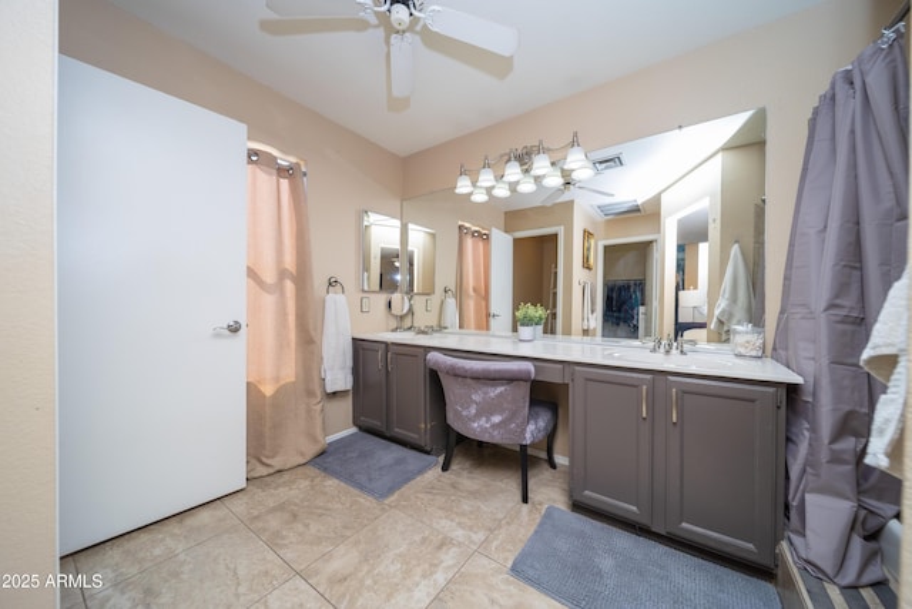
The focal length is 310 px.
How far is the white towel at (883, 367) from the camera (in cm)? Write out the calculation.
Edge pixels: (896, 280), (892, 474)
Actual size ≈ 33.2 cm
Apparent size = √((896 - 892)² + (474 - 280)²) = 194 px
Distance from the camera = focal length · actual size / apparent size = 310 · 33.2 / 194 = 53.1 cm
